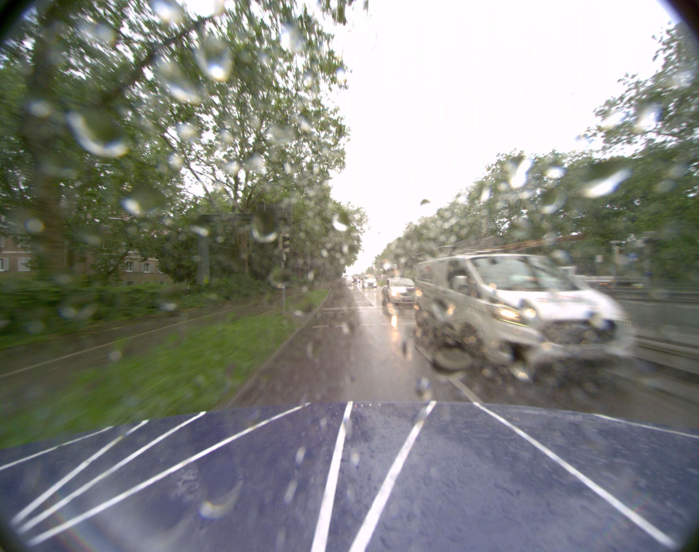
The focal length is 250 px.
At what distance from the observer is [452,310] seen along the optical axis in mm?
4643

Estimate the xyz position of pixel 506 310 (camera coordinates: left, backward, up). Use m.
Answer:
(-2.17, -3.42, -0.44)

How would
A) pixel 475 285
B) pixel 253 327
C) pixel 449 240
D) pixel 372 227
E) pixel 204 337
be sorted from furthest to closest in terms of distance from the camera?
pixel 449 240 → pixel 372 227 → pixel 253 327 → pixel 204 337 → pixel 475 285

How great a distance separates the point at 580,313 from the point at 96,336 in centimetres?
1016

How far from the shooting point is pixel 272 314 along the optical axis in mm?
10459

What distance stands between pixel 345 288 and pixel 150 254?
72.0 ft

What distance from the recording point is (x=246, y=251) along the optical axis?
58.3 feet

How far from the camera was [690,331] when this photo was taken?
17.6 feet

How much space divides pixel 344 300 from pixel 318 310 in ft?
14.9

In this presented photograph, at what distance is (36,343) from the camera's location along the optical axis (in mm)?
5324

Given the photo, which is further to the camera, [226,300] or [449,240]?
[449,240]

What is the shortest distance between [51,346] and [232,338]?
4052 mm

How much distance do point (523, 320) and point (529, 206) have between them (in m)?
43.7

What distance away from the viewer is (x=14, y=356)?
4.75 metres

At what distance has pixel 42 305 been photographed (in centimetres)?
546

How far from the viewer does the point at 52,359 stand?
15.4 ft

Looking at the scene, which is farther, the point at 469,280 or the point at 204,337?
the point at 204,337

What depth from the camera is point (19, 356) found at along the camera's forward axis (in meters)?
4.83

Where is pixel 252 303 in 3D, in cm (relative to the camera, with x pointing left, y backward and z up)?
(568, -1411, -145)

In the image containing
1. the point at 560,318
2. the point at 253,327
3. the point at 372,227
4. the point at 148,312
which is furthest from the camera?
the point at 372,227

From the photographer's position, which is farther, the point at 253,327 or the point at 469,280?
the point at 253,327

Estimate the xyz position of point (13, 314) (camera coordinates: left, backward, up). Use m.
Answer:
(7.03, -5.11, -0.74)

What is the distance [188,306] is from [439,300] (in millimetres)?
11250
